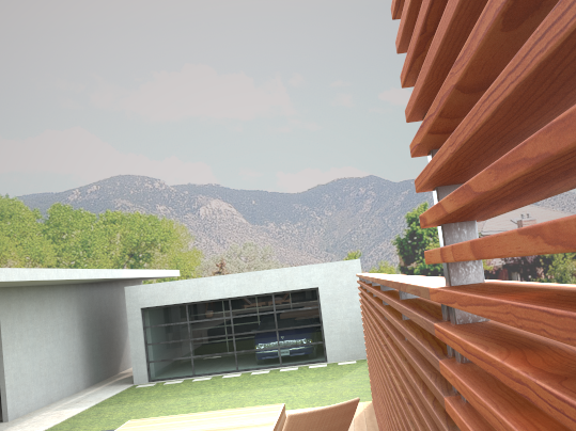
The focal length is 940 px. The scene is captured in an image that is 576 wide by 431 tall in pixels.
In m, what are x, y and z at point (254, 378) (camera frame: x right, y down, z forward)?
(-0.87, 4.24, 24.89)

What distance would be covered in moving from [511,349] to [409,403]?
102 inches

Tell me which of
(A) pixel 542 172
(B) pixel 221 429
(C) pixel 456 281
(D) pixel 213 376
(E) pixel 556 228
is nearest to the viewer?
(E) pixel 556 228

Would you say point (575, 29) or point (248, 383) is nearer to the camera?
point (575, 29)

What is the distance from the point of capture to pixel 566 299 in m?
1.09

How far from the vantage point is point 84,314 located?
1113 inches

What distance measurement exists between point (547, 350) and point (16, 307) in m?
22.2

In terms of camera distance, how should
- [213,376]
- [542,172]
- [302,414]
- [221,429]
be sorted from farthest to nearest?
[213,376] > [221,429] > [302,414] > [542,172]

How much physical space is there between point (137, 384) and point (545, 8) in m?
26.9

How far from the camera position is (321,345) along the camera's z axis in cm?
2694

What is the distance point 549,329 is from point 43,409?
23.4m

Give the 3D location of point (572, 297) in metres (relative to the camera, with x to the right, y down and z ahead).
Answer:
(0.33, 0.09, 1.12)

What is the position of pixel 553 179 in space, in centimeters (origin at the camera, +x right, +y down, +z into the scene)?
(32, -4, 113)

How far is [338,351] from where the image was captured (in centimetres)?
2676

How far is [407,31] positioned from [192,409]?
18.3 m

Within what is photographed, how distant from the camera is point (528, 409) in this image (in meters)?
1.41

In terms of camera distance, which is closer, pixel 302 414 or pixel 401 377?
pixel 401 377

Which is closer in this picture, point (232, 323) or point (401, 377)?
point (401, 377)

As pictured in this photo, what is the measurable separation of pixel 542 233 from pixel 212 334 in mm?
26515

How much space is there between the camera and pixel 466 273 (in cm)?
213

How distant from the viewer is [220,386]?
77.7ft

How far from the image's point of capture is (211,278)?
27.1 meters

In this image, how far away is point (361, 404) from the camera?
12848 millimetres
